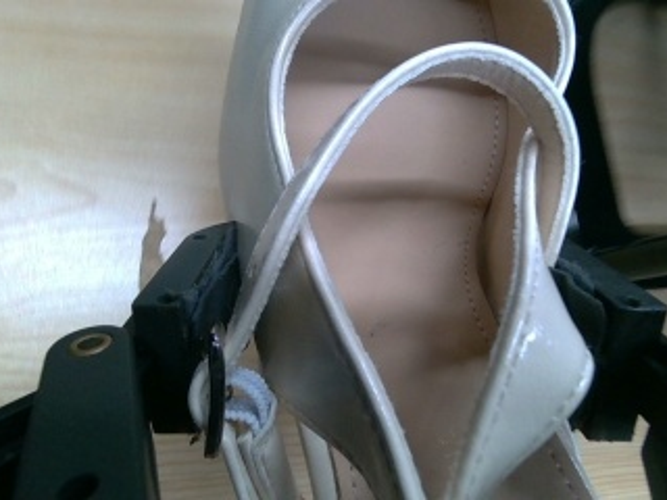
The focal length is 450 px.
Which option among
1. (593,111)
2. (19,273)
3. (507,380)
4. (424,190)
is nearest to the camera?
(507,380)

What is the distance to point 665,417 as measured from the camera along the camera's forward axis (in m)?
0.067

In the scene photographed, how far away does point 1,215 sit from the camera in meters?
0.148

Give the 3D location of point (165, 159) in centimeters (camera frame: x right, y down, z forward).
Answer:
(-6.3, -3.4, 17.0)

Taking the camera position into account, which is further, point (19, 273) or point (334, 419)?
point (19, 273)

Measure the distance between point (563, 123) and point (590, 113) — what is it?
184 mm

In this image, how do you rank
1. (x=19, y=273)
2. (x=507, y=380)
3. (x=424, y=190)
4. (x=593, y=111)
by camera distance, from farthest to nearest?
(x=593, y=111), (x=19, y=273), (x=424, y=190), (x=507, y=380)

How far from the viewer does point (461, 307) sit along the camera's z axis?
0.112 m

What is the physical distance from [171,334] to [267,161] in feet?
0.112

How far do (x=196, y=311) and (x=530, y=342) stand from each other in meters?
0.052

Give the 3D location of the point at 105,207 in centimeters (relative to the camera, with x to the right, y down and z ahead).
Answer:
(-8.1, -1.5, 15.9)

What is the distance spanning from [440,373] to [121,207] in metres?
0.124

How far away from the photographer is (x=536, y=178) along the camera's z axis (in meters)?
0.091

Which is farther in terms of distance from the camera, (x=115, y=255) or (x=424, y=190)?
(x=115, y=255)

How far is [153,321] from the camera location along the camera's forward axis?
0.068 metres

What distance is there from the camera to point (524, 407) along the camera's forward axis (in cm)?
6.8

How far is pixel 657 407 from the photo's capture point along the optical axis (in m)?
0.069

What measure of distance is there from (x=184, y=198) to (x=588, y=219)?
7.40 inches

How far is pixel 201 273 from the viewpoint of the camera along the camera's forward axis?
7.8cm

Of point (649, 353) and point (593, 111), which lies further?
point (593, 111)

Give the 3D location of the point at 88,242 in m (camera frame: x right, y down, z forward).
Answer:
(-0.085, -0.003, 0.155)

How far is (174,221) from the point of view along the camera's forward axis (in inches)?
6.54

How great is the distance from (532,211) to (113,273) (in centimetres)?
13.4
